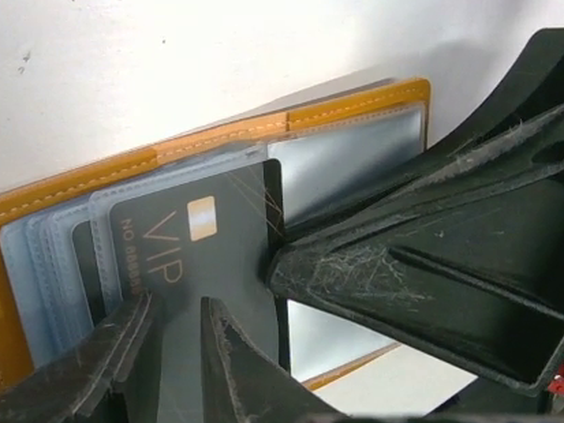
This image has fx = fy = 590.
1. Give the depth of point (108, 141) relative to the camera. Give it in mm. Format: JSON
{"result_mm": 146}
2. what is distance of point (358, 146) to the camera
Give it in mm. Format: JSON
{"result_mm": 203}
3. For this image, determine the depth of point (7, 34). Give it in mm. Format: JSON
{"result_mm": 122}
